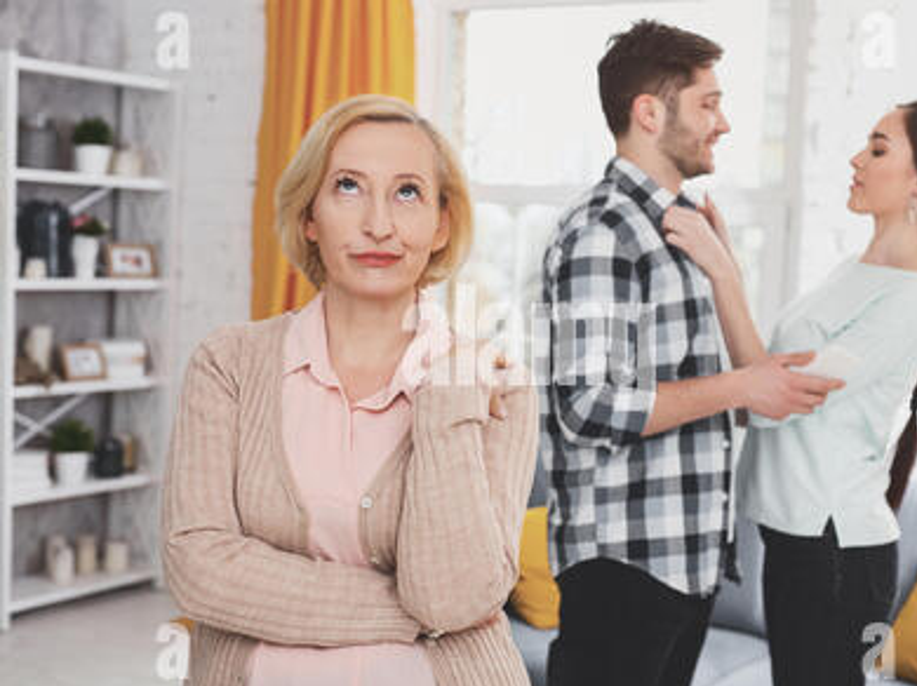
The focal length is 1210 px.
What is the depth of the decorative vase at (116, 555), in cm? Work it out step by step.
Edge pixels: (115, 540), (115, 573)
Physical size ≈ 8.7 cm
Size in pixels = 573 - 540 = 33 px
Distance = focal length · physical size / size in pixels = 1210 · 8.7 / 33 = 319.0 cm
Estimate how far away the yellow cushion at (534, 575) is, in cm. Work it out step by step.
Edge pixels: (534, 507), (534, 628)
Physical size ≈ 21.5 cm
Size in pixels = 628 - 507 = 121 px
Distance = focal length · physical size / size in pixels = 1210 · 21.5 / 121 = 215.0 cm
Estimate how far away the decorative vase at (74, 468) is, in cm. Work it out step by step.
Edge pixels: (53, 467), (89, 467)
Physical size ≈ 9.0 cm
Size in pixels = 89 - 53 = 36 px
Distance = focal length · physical size / size in pixels = 1210 · 9.0 / 36 = 302.5 cm
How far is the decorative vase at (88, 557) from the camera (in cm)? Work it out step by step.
Edge pixels: (86, 534), (87, 575)
Physical size ≈ 10.5 cm
Size in pixels = √((87 - 86)² + (575 - 534)²) = 41 px
Distance = focal length · physical size / size in pixels = 1210 · 10.5 / 41 = 309.9 cm
